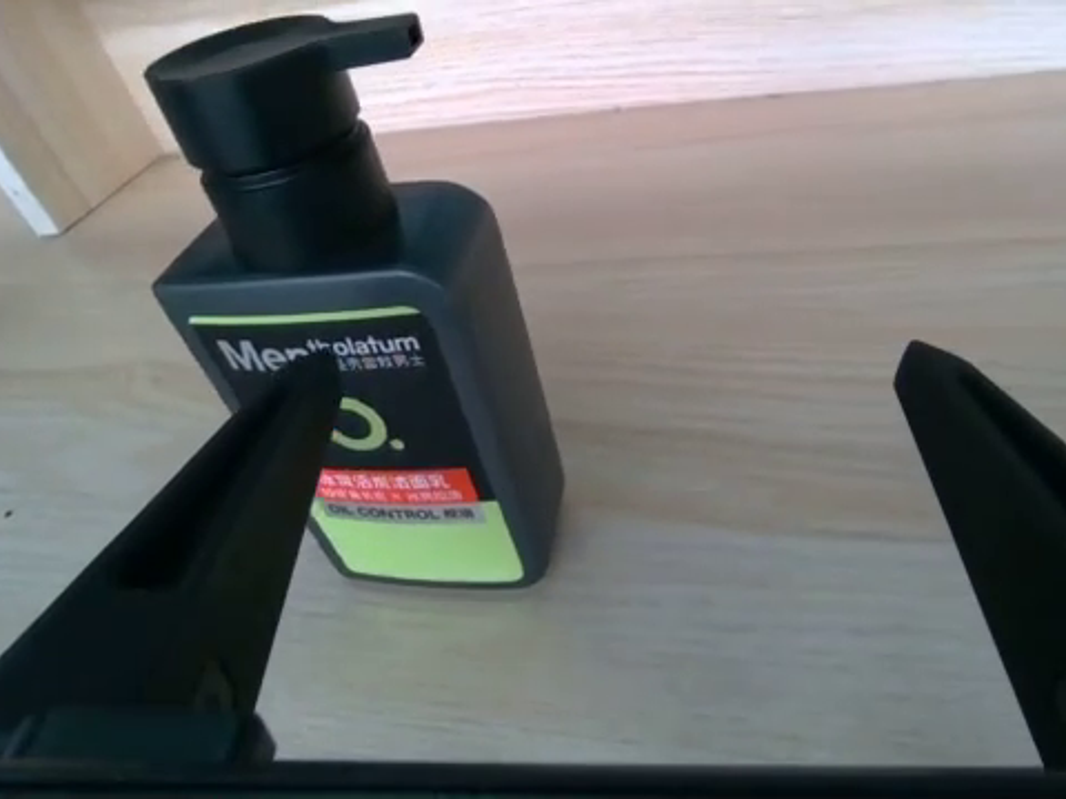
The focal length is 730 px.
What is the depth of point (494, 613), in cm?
18.9
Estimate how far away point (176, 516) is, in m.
0.09
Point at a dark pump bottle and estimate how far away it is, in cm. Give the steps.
Location: (378, 380)
Edge pixels: (193, 355), (511, 271)
Size in the image = sqrt((511 - 193)^2 + (355 - 271)^2) = 329 px
Real size ≈ 6.7 cm
Distance = focal length * real size / size in the image = 730 * 6.7 / 329 = 14.9 cm
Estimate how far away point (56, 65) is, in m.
0.43
